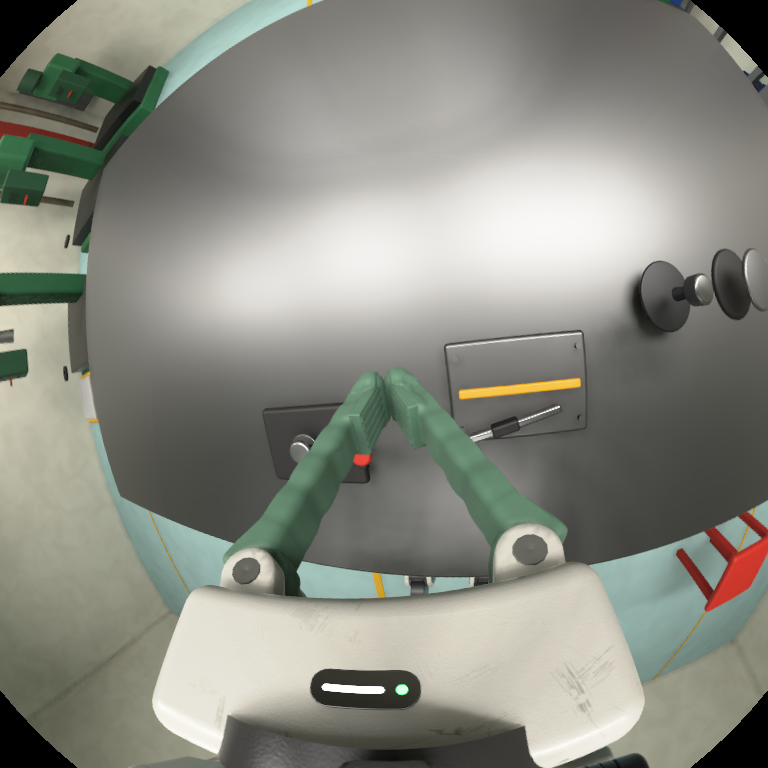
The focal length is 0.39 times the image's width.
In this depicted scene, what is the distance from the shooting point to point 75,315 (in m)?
1.725

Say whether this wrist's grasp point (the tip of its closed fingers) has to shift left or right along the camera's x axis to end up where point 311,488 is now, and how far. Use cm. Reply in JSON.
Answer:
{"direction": "left", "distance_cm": 2.9}

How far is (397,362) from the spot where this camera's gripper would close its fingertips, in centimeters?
22.0

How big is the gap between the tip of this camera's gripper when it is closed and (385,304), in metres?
0.238

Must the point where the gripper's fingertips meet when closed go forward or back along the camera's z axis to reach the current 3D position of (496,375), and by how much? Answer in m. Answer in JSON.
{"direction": "forward", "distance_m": 0.163}

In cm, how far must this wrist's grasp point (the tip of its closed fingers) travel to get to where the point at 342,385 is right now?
25.3

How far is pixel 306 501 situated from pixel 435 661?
7.4 cm

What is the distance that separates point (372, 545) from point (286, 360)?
0.339m

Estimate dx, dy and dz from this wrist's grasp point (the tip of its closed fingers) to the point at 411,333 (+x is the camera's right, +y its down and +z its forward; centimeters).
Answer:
(3.4, -7.1, 20.6)

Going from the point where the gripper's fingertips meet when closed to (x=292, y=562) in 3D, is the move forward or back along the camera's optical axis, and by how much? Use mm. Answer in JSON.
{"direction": "back", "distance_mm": 92}

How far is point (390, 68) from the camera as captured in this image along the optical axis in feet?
1.022

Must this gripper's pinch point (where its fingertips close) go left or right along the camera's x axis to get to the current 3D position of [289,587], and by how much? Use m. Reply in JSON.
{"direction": "left", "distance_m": 0.030}

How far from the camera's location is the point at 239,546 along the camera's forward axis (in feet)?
0.251

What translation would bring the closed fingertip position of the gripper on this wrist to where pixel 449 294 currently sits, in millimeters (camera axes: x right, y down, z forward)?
(82, -120, 184)

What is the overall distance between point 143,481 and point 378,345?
87.2cm

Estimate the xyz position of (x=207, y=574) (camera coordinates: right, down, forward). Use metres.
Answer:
(-1.721, 1.858, 2.106)

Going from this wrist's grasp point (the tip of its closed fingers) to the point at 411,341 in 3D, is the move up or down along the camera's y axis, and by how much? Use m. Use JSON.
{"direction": "up", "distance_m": 0.061}

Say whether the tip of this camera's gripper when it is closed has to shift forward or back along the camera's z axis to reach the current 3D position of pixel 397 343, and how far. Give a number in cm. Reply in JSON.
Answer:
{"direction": "forward", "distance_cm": 21.3}

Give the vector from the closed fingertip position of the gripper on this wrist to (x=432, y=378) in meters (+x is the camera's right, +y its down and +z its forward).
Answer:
(0.061, -0.012, 0.207)

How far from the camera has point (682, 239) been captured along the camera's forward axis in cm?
23.8
